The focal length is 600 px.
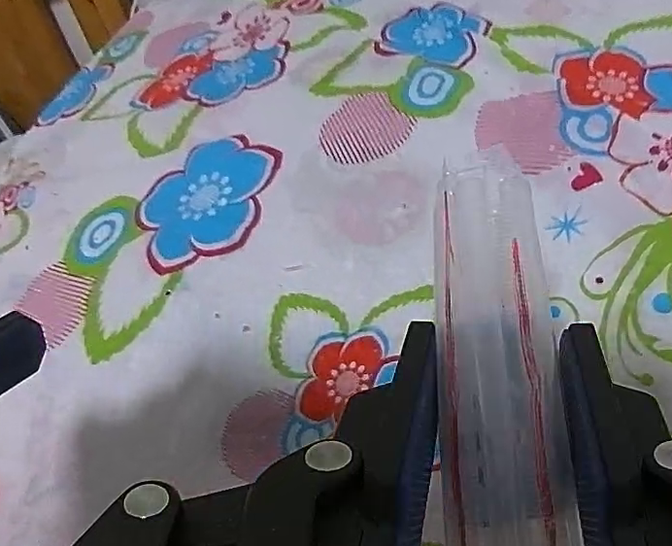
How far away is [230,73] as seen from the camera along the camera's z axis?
390 mm

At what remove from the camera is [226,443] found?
0.221 metres

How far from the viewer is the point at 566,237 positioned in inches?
9.02

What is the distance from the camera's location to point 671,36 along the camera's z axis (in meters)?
0.291

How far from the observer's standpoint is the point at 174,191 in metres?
0.324

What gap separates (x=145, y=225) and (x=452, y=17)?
23.0 cm

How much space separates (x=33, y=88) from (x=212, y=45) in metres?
0.610

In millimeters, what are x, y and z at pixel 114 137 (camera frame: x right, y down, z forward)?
(-155, -85, 383)

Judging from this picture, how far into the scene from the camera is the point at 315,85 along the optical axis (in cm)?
34.8

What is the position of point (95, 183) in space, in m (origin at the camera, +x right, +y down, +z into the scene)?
(-0.155, -0.050, 0.355)

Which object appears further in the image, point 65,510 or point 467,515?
point 65,510

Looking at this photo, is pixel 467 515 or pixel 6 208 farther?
pixel 6 208

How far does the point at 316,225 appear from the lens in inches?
10.85

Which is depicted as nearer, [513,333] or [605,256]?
[513,333]

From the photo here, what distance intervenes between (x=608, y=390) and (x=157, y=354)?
209 mm

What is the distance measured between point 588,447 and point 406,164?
0.711ft

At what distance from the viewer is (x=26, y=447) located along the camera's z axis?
24.6 centimetres

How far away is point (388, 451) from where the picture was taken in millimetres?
86

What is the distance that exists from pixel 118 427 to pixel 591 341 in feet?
0.667

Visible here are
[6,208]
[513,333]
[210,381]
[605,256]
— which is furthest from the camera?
[6,208]

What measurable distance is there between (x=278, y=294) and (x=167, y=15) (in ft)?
1.197

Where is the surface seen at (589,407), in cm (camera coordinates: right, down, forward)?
(3.9, 2.2, 8.8)

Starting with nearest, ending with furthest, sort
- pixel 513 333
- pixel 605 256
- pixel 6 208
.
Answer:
pixel 513 333
pixel 605 256
pixel 6 208
